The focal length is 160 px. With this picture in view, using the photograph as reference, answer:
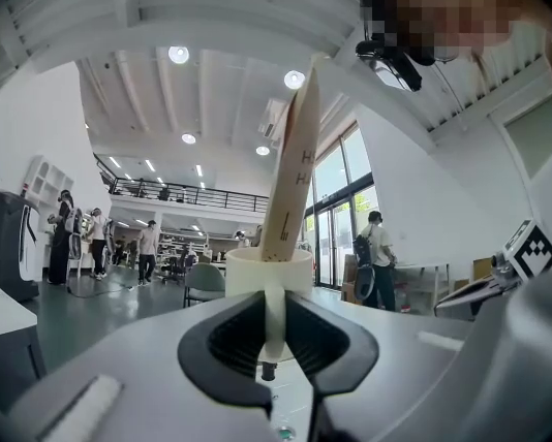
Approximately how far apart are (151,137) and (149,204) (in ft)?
11.38

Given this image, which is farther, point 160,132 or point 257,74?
point 160,132

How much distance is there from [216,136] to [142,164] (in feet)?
14.17

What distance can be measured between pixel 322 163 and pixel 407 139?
341.2cm

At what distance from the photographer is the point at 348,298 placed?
2.31m

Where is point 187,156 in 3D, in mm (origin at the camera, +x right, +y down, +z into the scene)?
(-4145, -3029, 6451)

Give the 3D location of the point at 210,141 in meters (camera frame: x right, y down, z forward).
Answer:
(-3.176, -3.832, 6.760)

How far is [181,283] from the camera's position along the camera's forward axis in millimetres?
3952

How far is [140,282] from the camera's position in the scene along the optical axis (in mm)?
3022

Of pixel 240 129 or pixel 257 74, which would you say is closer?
pixel 257 74

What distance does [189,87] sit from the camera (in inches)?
166.29

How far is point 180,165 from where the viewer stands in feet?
21.07

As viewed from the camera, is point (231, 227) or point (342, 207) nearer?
point (342, 207)

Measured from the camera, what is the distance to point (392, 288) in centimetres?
168.8

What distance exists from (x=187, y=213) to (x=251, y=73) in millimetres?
5551

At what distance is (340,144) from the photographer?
4391mm

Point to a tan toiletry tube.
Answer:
(294, 162)

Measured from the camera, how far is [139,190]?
5.47m
